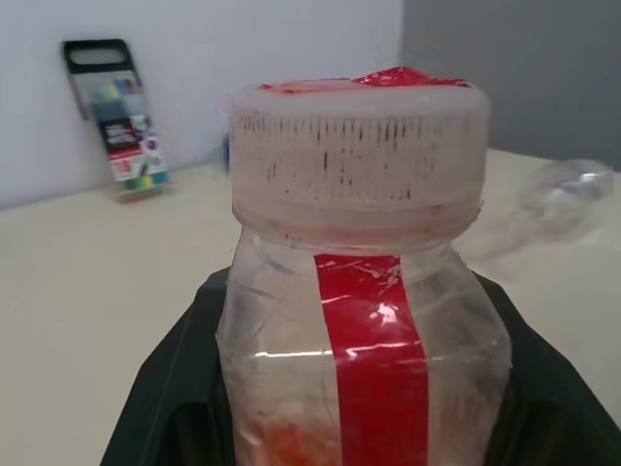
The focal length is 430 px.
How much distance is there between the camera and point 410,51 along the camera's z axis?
858mm

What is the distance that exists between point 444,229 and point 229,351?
3.6 cm

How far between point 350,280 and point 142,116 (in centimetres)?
52.8

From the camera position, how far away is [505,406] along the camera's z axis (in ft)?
0.203

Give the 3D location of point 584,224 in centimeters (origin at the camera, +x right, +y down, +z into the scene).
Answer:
(26.9, -0.8, 42.3)

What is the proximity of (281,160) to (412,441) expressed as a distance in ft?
0.142

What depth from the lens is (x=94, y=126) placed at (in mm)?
491

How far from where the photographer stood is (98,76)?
0.506 m

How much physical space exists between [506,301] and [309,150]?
42mm

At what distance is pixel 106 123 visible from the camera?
0.495 m

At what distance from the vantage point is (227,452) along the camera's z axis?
0.202 ft

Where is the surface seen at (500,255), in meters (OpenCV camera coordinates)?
(0.167, 0.020, 0.379)

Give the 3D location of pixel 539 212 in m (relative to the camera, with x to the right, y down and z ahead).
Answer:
(0.234, -0.021, 0.441)

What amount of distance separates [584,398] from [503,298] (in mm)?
18

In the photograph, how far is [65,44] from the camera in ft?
1.612

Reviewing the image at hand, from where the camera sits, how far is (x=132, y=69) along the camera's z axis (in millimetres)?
532

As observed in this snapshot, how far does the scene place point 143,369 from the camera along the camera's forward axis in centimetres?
6.4
